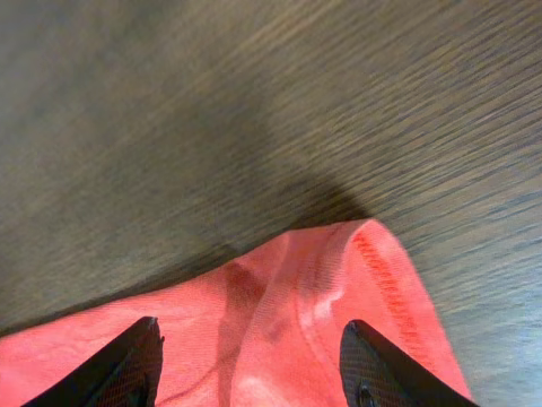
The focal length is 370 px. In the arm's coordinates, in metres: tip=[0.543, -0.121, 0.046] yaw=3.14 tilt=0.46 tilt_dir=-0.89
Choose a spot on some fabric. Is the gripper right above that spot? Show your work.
Fabric: pixel (262, 326)
Spot straight below the gripper: (275, 301)
Error right in the picture ≈ -0.005 m
Error up in the picture ≈ -0.009 m
Picture right, in the arm's axes = (cos(yaw), sin(yaw)) = (cos(3.14), sin(3.14)) = (-1.000, 0.002)
Picture up, in the arm's axes = (-sin(yaw), cos(yaw)) = (-0.002, -1.000)
Move = error right · picture right + error up · picture up = -0.005 · (-1.000, 0.002) + (-0.009) · (-0.002, -1.000) = (0.005, 0.009) m
Goal = tip + move = (0.543, -0.121) + (0.005, 0.009) = (0.548, -0.112) m
Length of the move = √(0.005² + 0.009²) = 0.010 m
Lined up (within 0.02 m)? 0.010 < 0.02, so yes
